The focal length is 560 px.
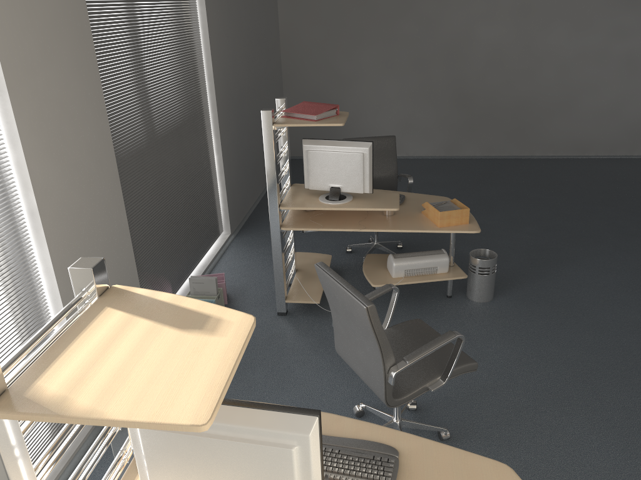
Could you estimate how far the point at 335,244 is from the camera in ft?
18.0

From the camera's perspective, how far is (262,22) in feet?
22.4

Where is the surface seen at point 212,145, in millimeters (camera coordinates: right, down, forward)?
(-1029, -897, 5288)

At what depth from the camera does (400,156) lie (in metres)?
8.27

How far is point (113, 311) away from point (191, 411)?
1.65 feet

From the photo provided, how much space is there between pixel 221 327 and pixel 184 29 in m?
3.82

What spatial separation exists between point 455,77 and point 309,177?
4.57 meters

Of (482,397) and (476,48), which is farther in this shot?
(476,48)

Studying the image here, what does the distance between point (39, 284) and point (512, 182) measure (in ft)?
19.1

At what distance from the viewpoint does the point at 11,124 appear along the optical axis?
2.47 metres

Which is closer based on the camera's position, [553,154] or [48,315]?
[48,315]

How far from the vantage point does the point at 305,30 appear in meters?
7.75

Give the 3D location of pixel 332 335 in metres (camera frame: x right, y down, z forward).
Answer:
(0.09, 0.69, 3.98)

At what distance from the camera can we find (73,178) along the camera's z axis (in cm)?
291

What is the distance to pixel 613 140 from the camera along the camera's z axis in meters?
7.79

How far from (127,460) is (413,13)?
706cm

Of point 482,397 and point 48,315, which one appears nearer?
point 48,315

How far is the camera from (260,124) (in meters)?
6.83

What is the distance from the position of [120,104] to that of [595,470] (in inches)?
134

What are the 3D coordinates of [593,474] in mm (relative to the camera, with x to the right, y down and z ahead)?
(1357, 1167, 2757)

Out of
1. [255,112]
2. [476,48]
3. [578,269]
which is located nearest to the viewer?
[578,269]

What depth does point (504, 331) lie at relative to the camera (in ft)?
13.0

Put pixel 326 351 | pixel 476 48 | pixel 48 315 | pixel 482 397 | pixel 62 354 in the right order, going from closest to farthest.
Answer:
pixel 62 354
pixel 48 315
pixel 482 397
pixel 326 351
pixel 476 48
